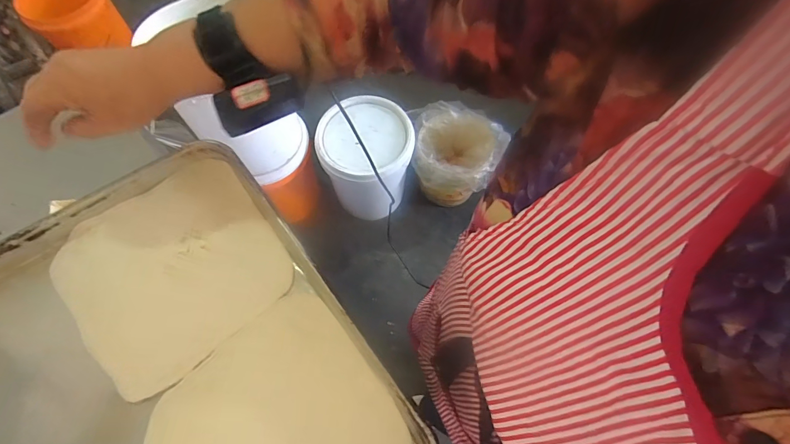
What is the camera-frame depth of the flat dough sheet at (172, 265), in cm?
36.8
